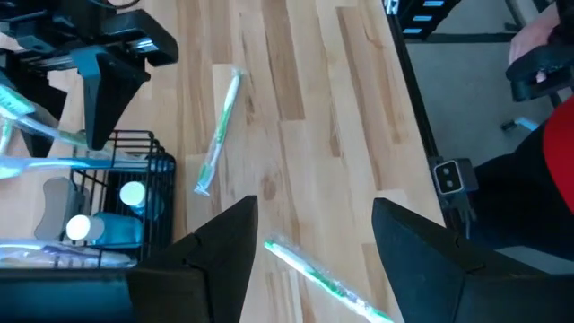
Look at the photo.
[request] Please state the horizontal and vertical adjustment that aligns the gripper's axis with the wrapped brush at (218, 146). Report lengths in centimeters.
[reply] Left: 10.8cm; down: 5.9cm.
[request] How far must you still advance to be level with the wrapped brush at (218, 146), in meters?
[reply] 0.288m.
